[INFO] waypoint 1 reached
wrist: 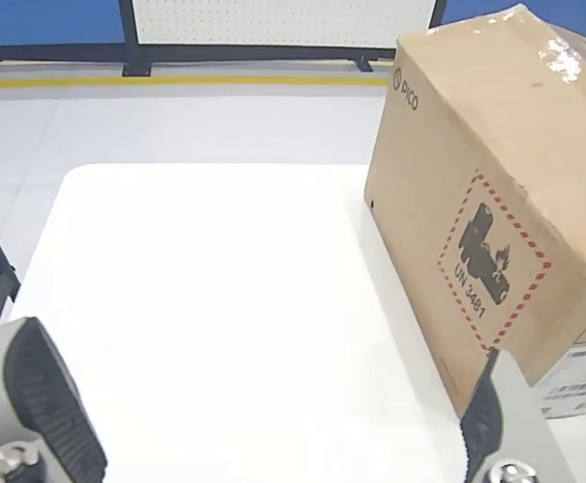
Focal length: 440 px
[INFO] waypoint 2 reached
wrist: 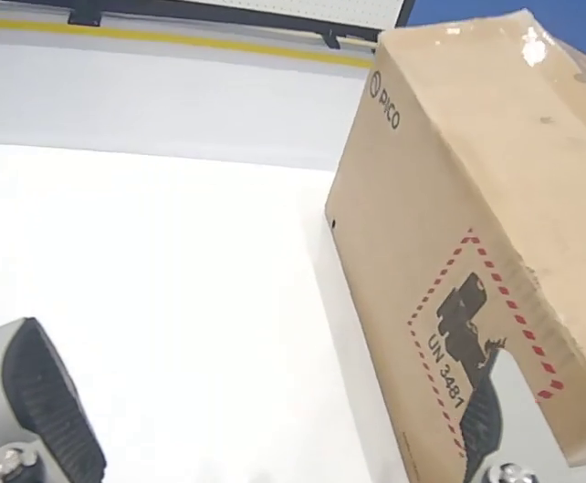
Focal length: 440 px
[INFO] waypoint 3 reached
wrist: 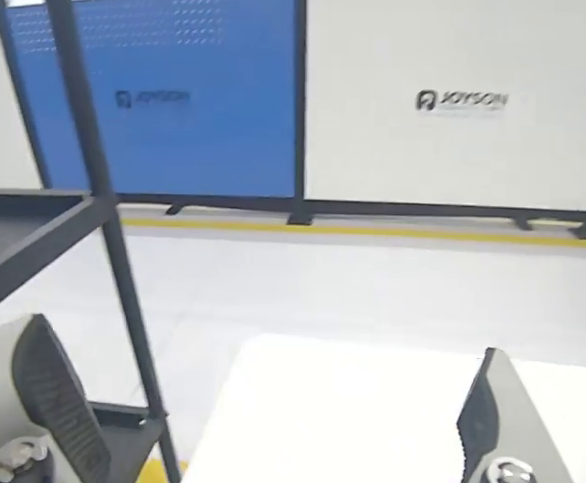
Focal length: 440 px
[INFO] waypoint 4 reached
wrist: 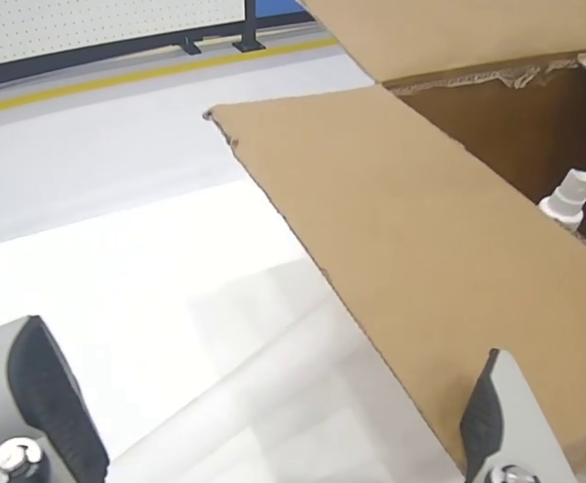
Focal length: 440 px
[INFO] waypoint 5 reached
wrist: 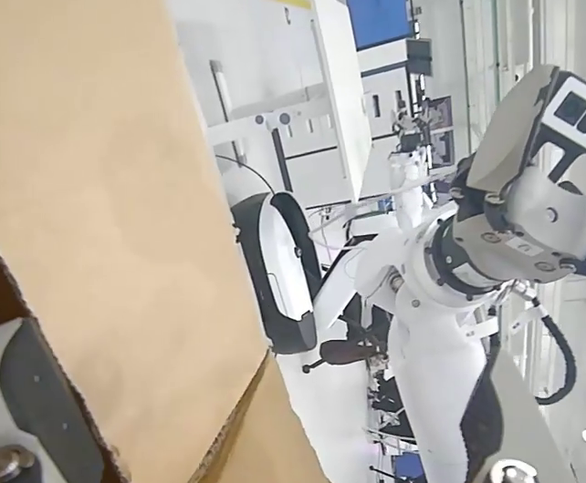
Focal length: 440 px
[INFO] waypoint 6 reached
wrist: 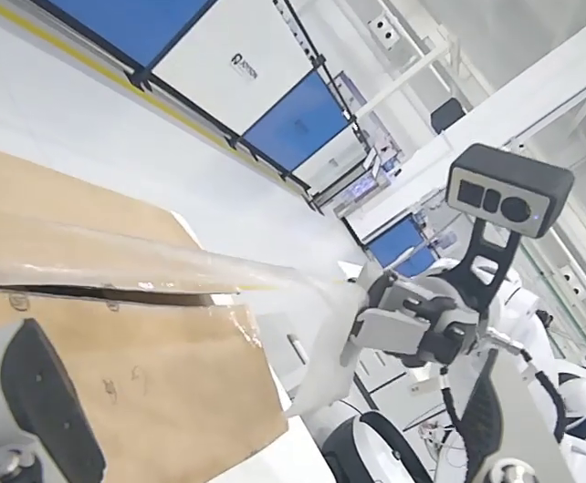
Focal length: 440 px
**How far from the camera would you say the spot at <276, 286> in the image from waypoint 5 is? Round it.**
178 cm.

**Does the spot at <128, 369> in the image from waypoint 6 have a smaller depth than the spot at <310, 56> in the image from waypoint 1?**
Yep.

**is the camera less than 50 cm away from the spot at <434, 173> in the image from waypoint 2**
Yep.

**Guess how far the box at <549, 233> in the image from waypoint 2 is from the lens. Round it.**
21 cm.

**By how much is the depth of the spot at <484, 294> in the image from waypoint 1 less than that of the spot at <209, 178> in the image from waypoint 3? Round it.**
216 cm.

